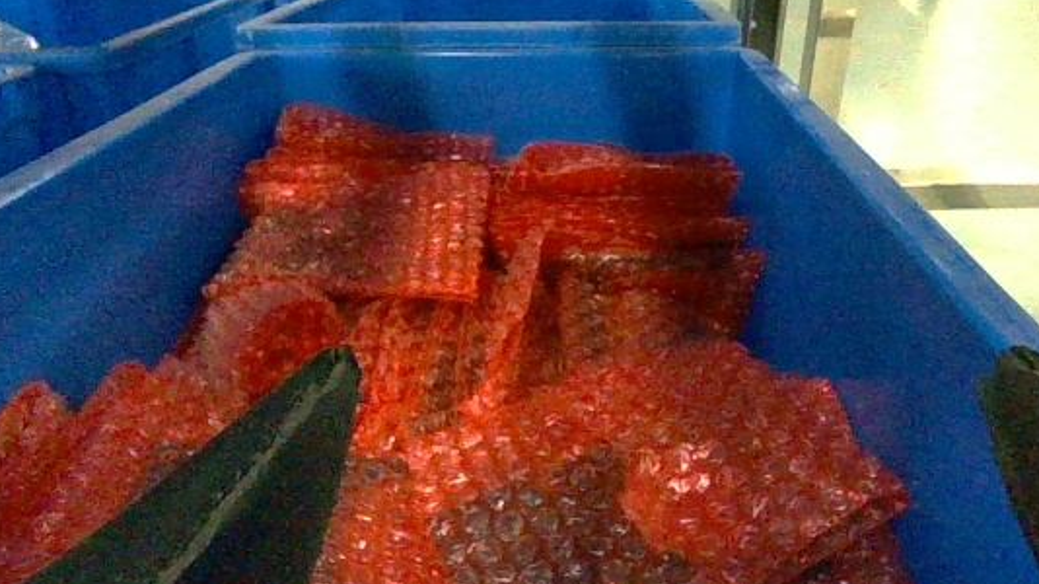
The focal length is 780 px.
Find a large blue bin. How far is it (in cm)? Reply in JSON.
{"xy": [411, 6], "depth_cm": 94.9}
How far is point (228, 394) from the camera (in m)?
0.29
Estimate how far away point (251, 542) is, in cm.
7.4
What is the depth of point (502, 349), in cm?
32.1
